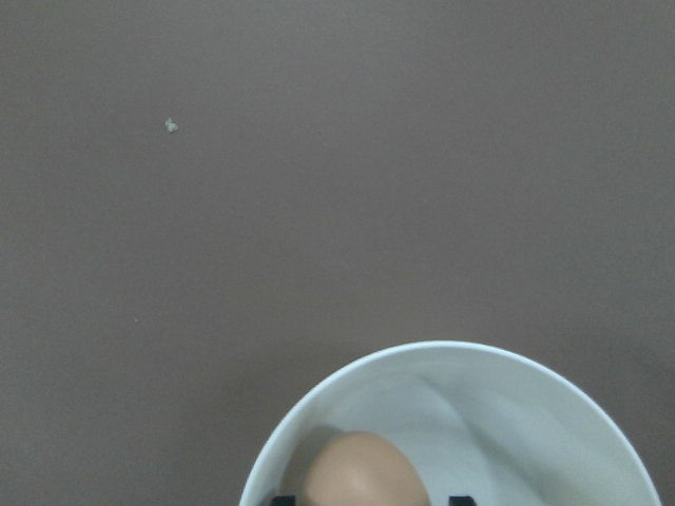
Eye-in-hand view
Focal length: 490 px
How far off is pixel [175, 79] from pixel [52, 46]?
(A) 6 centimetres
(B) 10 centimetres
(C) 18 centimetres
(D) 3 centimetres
(A) 6 centimetres
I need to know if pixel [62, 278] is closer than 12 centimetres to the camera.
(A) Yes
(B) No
(B) No
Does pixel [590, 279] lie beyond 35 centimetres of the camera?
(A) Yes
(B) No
(B) No
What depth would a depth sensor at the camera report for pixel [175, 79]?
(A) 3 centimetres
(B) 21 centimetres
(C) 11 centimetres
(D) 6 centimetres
(B) 21 centimetres
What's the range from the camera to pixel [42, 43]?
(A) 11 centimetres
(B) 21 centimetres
(B) 21 centimetres
